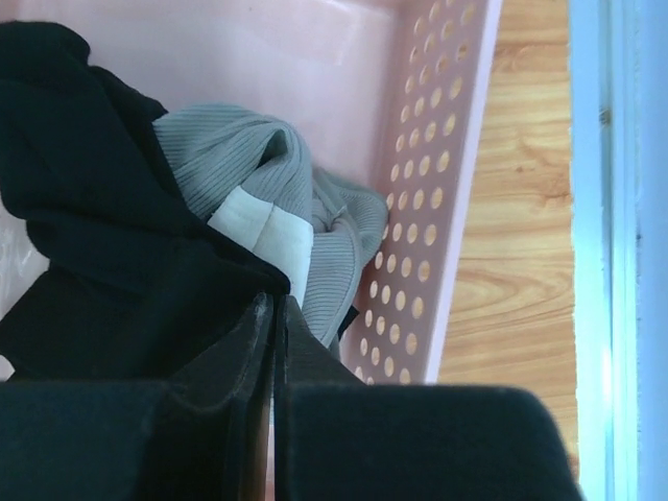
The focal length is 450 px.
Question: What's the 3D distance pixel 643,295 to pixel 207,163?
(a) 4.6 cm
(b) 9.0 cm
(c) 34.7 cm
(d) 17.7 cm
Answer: (c)

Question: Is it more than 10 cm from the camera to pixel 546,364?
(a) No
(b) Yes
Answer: (b)

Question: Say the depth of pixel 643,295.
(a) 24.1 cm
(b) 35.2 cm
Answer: (b)

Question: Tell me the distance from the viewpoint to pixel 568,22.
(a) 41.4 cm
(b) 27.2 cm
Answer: (b)

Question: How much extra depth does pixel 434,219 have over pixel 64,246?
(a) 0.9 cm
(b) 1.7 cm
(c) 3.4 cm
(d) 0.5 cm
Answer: (c)

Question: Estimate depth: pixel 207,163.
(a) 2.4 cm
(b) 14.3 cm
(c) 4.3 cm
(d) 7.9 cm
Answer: (b)

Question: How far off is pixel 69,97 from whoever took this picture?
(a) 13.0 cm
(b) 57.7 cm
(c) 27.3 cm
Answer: (a)

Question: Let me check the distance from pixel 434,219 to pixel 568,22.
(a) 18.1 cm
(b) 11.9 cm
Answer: (a)

